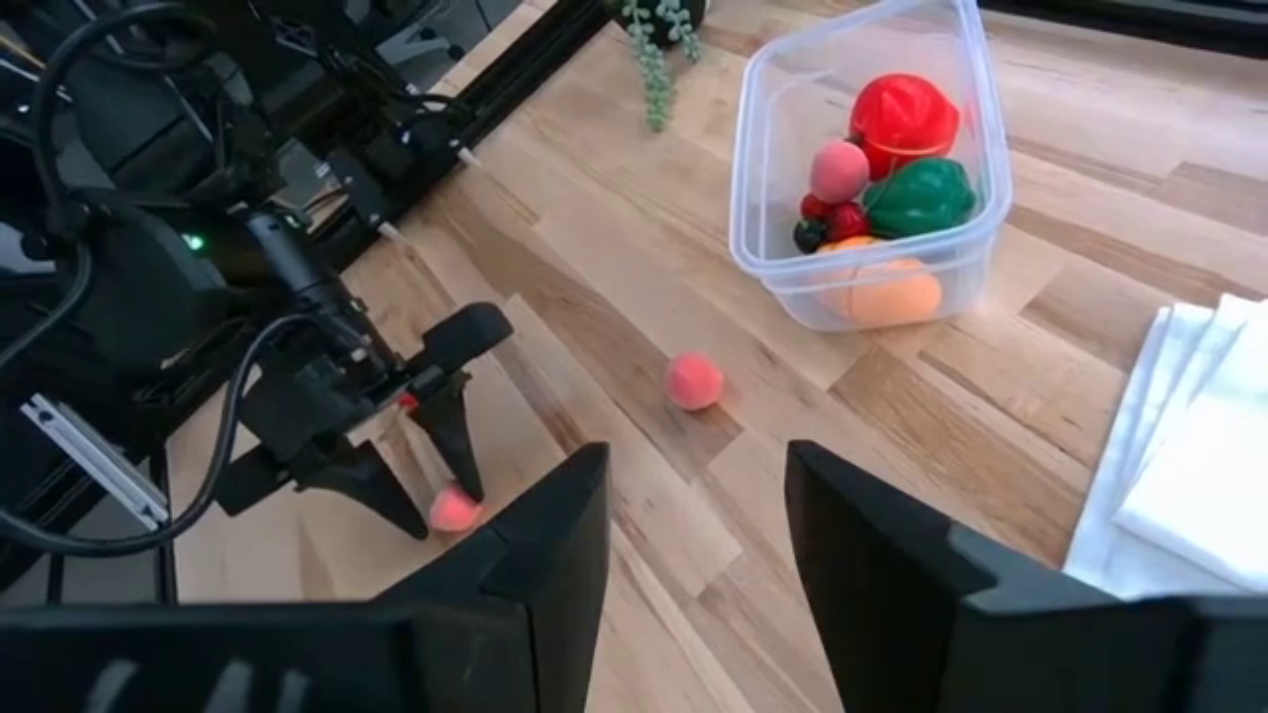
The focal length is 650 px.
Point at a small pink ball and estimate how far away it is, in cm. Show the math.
Pixel: (694, 383)
Endpoints: (672, 361), (714, 403)
Span in the image = sqrt((714 - 672)^2 + (403 - 361)^2) = 59 px
Actual span ≈ 3.3 cm
Distance from the camera = focal length * actual span / span in the image = 650 * 3.3 / 59 = 36.4 cm
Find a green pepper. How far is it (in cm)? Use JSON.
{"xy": [922, 201], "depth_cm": 32.5}
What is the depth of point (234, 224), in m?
0.305
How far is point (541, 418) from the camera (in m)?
0.428
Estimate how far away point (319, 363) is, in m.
0.314
